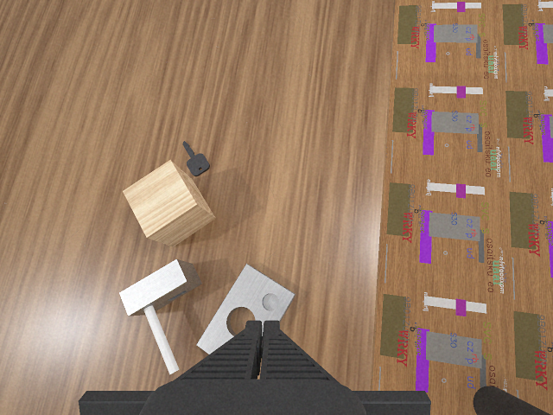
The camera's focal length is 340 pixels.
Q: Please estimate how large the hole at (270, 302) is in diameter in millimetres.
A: 17 mm
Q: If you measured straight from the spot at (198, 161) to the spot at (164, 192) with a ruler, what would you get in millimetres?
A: 77 mm
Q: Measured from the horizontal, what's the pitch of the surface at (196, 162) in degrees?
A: 0°
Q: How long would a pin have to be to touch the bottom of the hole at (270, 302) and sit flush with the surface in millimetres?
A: 6 mm
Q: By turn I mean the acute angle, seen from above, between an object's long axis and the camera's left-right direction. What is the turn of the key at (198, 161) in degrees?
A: 58°
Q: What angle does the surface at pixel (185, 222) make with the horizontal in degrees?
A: 90°
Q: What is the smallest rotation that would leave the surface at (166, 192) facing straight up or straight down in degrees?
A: 0°
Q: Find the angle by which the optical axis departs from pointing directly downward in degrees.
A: 18°
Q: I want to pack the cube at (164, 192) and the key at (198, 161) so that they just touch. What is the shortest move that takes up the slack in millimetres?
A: 4 mm
